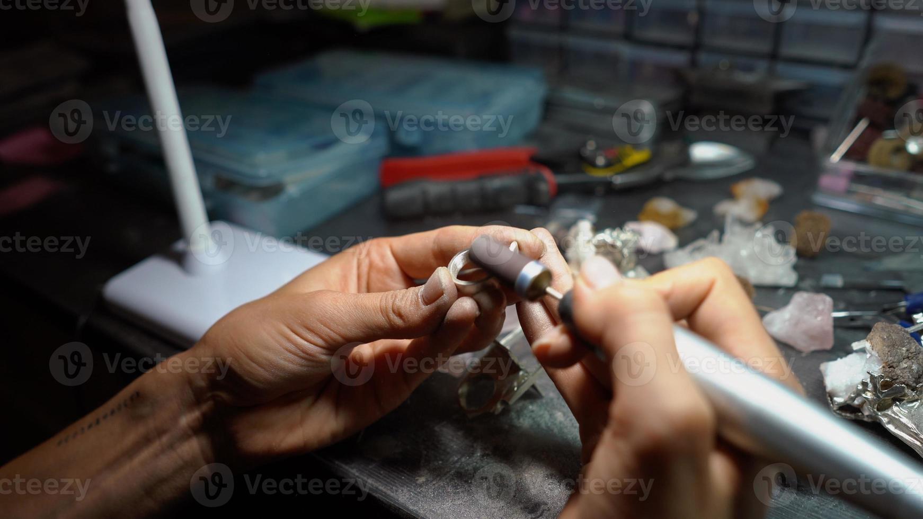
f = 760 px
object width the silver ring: 0.7 inches
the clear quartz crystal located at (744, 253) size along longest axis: 2.9 inches
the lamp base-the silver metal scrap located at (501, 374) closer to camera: The silver metal scrap
